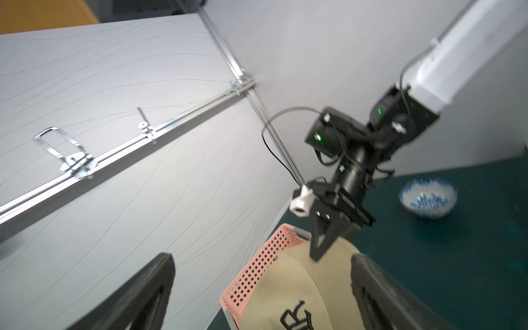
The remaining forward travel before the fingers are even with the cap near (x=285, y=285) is 0.095 meters.
